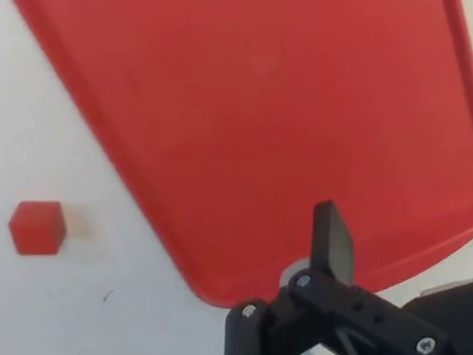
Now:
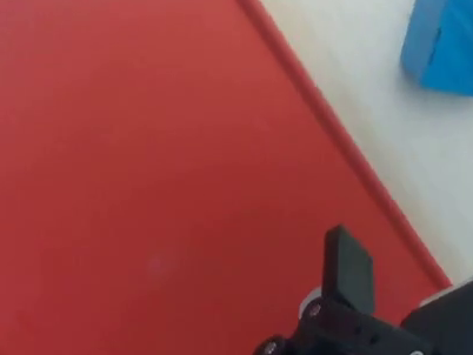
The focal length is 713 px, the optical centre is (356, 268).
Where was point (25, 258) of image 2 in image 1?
[151, 23]
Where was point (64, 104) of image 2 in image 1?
out of view
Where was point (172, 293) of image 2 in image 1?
[262, 94]
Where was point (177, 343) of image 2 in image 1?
[251, 142]
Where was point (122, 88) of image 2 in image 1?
out of view
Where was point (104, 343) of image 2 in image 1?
[190, 124]
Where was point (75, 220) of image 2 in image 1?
[206, 1]
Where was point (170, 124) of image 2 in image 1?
out of view
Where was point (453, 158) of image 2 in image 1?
out of view
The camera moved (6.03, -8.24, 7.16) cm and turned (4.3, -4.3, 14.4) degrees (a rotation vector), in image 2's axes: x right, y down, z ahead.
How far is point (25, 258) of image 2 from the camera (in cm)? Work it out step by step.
Same point in image 1: (151, 23)
Lens distortion: small
With the camera's turn undone = (151, 23) rotated by (-4.3, 4.3, -14.4) degrees = (165, 135)
Disparity in x = 165 - 25 = 140 px
Pixels from centre = 165 - 356 = -191 px
Depth = (focal length * move right - pixels from centre * move ahead) / disparity = (713 * 6.03 - (-191) * 7.16) / 140 = (4299.39 - (-1367.56)) / 140 = 5666.95 / 140 = 40.5 cm
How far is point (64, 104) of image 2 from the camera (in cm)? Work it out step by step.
Same point in image 1: out of view, so can't triangulate
Depth by eye ≈ 36.5 cm
